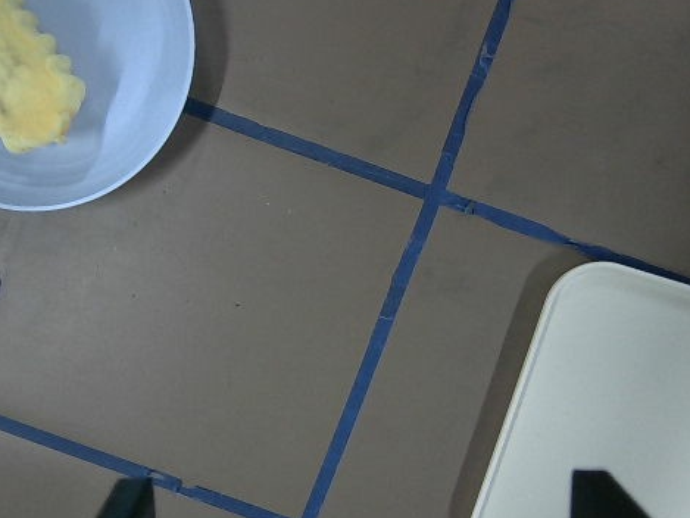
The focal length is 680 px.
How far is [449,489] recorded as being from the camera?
1.509 feet

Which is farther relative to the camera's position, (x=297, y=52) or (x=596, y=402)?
(x=596, y=402)

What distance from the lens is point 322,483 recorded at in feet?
1.499

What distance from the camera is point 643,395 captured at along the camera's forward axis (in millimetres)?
453

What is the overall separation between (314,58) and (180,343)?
7.92 inches

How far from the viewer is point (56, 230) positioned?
0.430 meters

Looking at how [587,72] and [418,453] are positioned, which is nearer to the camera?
[587,72]

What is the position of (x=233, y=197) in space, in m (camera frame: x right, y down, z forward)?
(-0.071, -0.039, 0.431)

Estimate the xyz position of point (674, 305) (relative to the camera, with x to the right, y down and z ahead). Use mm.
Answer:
(208, 29, 445)

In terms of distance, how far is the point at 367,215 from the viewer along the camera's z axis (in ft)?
1.425

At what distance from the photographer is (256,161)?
0.428 meters

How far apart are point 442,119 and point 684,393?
0.235m

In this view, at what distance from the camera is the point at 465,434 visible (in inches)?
17.93

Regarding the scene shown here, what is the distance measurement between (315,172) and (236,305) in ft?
0.326

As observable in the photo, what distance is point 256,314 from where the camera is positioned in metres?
0.440

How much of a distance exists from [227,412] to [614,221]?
276 mm

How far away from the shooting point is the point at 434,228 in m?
0.437

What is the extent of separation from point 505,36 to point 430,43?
1.81 inches

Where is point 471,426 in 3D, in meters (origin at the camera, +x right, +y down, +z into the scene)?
(0.082, 0.109, 0.455)

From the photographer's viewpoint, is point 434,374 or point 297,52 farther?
point 434,374

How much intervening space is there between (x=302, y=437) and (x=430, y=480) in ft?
0.292
